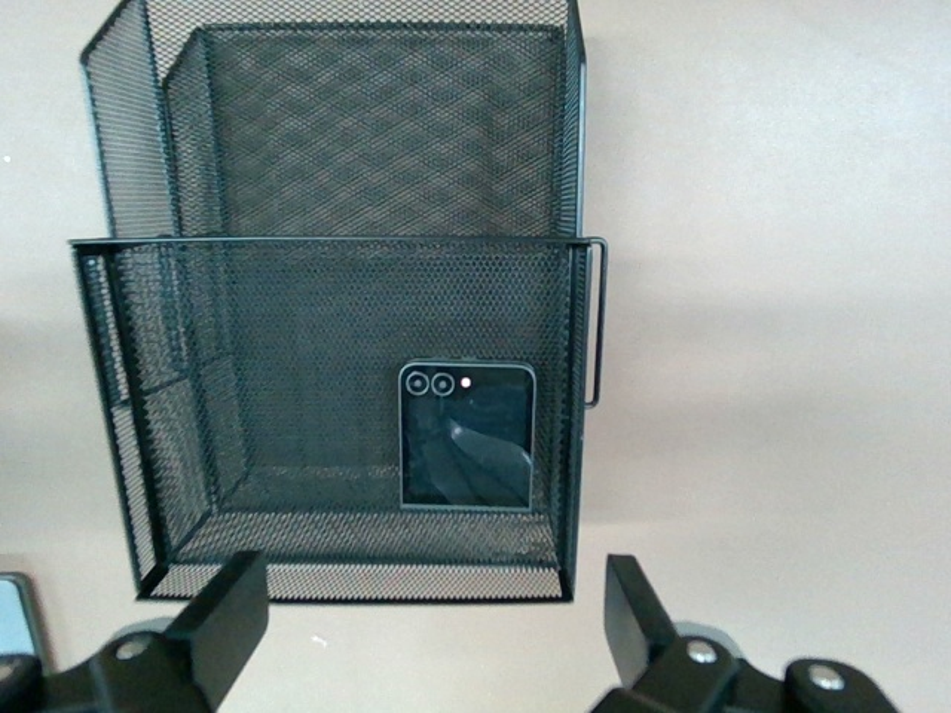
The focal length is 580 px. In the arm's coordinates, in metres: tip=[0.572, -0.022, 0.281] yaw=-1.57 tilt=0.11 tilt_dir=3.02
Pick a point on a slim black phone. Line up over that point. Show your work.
Slim black phone: at (467, 412)
Where the gripper would land: (459, 412)
Gap right in the picture ≈ 0.005 m
Gap up in the picture ≈ 0.000 m
Picture right, in the arm's axes = (cos(yaw), sin(yaw)) = (cos(-1.57), sin(-1.57)) = (0.001, -1.000)
Picture up, in the arm's axes = (-sin(yaw), cos(yaw)) = (1.000, 0.001)
Move = gap right × picture right + gap up × picture up = 0.005 × (0.001, -1.000) + 0.000 × (1.000, 0.001) = (0.000, -0.005) m
New position = tip + move = (0.572, -0.022) + (0.000, -0.005) = (0.572, -0.027) m
Length of the move = √(0.000² + (-0.005)²) = 0.005 m
Already lined up (within 0.02 m)? 0.005 < 0.02, so yes
